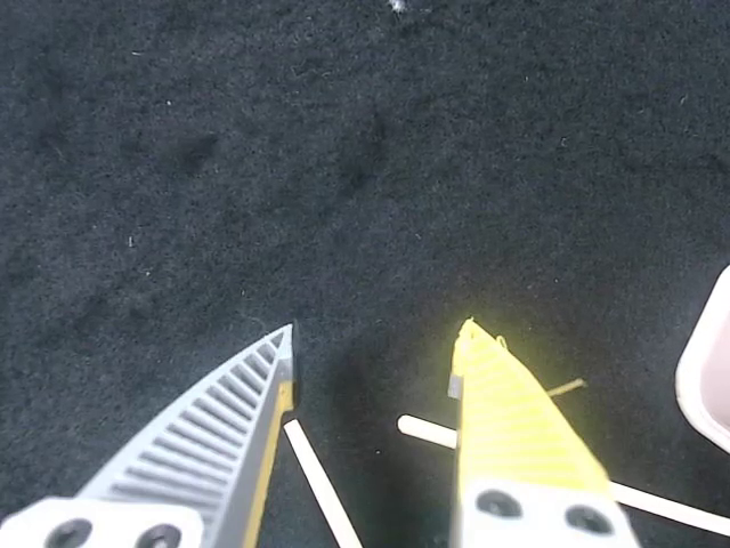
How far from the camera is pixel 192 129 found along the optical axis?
17.1 cm

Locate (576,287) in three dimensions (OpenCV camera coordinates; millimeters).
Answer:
(78, 7, 181)

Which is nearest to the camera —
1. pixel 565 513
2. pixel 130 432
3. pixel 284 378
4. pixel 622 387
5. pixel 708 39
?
pixel 565 513

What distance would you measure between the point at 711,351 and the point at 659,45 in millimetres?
121

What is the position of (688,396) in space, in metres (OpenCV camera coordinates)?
(0.114, 0.044, 0.177)

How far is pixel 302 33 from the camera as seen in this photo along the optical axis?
18.3 cm

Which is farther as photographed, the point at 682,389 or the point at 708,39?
the point at 708,39

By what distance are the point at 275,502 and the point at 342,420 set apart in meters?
0.030

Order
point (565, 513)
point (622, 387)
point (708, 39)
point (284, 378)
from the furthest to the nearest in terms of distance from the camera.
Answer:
point (708, 39) → point (622, 387) → point (284, 378) → point (565, 513)

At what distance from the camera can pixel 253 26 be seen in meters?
0.181

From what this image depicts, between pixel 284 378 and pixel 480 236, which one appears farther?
pixel 480 236

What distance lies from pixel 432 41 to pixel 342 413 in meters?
0.135

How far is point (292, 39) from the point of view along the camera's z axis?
18.2 centimetres

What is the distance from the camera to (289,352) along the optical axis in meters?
0.115

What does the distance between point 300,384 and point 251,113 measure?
0.091 metres

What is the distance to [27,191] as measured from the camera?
0.160 m

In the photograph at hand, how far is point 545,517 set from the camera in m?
0.075

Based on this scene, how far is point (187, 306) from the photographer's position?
16.0 centimetres

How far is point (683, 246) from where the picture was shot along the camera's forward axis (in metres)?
0.191

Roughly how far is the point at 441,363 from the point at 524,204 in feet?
0.210

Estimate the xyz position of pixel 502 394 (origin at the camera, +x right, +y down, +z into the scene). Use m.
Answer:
(0.031, 0.026, 0.106)

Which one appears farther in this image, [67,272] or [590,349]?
[590,349]
